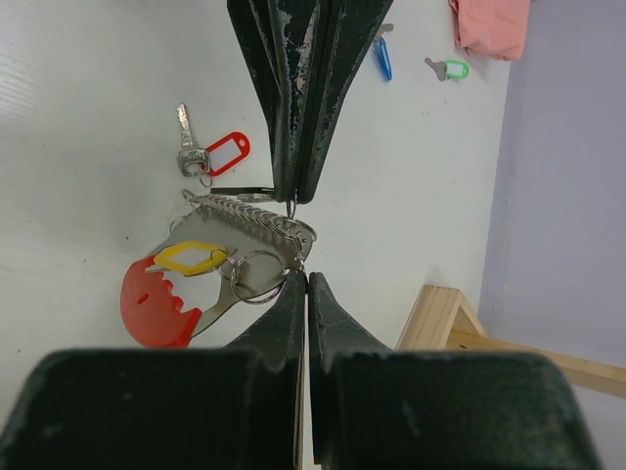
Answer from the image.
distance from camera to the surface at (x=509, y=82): 0.70 metres
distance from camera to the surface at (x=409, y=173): 0.48 metres
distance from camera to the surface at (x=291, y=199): 0.13 metres
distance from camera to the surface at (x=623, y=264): 0.54 metres
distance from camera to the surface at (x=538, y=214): 0.63 metres
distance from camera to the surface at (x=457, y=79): 0.56 metres
